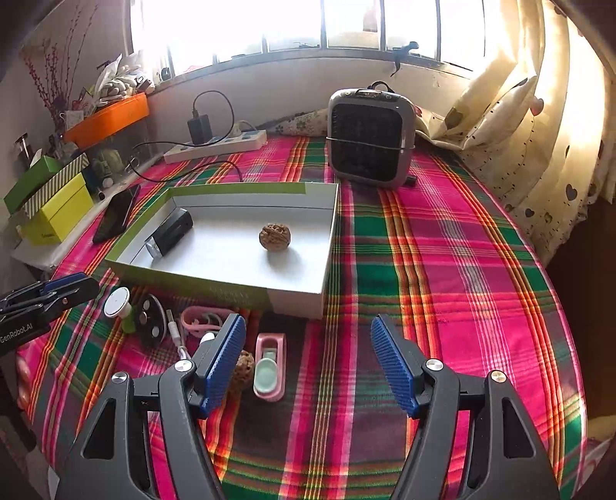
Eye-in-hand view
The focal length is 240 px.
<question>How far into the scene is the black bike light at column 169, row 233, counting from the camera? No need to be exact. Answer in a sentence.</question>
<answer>From the viewpoint of this photo, the black bike light at column 169, row 233 is 9 inches away.</answer>
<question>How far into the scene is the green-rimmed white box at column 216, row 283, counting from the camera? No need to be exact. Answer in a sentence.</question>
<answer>From the viewpoint of this photo, the green-rimmed white box at column 216, row 283 is 7 inches away.</answer>
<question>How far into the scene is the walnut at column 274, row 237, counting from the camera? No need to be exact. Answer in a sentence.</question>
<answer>From the viewpoint of this photo, the walnut at column 274, row 237 is 9 inches away.</answer>
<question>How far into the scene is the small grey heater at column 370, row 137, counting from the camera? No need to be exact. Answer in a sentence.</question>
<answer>From the viewpoint of this photo, the small grey heater at column 370, row 137 is 10 inches away.</answer>
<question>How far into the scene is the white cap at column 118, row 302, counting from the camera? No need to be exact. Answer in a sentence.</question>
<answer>From the viewpoint of this photo, the white cap at column 118, row 302 is 6 inches away.</answer>
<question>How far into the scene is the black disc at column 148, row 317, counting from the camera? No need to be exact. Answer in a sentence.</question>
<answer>From the viewpoint of this photo, the black disc at column 148, row 317 is 7 inches away.</answer>
